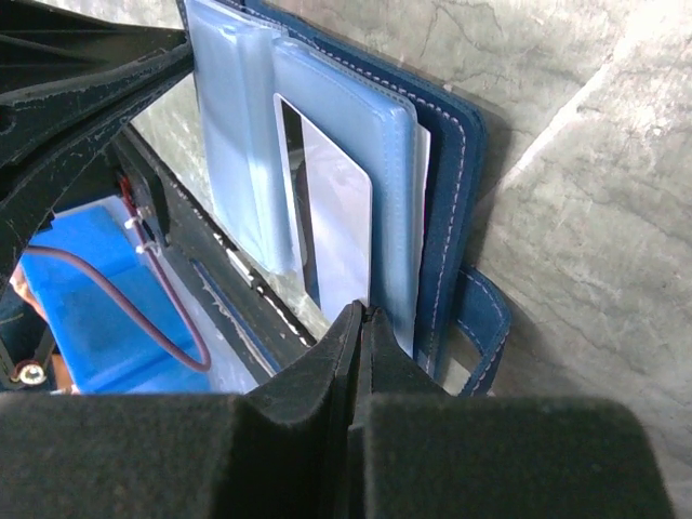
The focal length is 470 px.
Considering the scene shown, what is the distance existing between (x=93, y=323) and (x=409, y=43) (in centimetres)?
51.0

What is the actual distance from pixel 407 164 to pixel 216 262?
0.236 m

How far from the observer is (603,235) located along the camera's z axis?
0.275 ft

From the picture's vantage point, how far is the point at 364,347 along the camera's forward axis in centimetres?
10.6

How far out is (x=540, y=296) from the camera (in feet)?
0.337

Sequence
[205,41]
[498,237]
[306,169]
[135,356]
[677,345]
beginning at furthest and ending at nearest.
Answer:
[135,356]
[205,41]
[306,169]
[498,237]
[677,345]

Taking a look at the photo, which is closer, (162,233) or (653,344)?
(653,344)

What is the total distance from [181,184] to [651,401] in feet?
0.984

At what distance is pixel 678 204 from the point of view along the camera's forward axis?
7.1cm

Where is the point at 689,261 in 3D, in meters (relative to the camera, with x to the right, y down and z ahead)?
(0.057, 0.000, 0.073)

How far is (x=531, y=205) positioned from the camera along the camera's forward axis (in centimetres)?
9.5

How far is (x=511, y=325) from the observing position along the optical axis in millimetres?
114

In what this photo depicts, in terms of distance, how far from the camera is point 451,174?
101 millimetres

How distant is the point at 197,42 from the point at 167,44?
1.9 cm

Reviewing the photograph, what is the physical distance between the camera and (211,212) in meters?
0.286

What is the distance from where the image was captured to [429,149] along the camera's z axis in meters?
0.103

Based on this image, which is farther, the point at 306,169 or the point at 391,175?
the point at 306,169

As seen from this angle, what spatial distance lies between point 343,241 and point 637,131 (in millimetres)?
84

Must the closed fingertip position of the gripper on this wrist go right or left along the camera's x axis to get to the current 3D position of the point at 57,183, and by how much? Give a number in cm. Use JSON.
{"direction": "left", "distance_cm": 10.5}

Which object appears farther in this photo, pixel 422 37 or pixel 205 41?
pixel 205 41

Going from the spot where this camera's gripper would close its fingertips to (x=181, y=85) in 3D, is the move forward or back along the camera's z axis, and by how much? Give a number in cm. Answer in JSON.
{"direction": "forward", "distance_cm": 8.9}

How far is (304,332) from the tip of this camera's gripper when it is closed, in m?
0.096

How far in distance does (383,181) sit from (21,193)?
120 mm

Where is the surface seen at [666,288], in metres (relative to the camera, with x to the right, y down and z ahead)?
(0.056, 0.005, 0.078)

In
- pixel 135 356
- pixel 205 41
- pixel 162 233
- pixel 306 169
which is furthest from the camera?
pixel 135 356

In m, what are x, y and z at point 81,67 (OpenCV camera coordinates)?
(-0.092, -0.067, 0.170)

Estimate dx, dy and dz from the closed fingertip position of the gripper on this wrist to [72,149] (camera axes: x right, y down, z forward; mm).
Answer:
(-100, -56, 19)
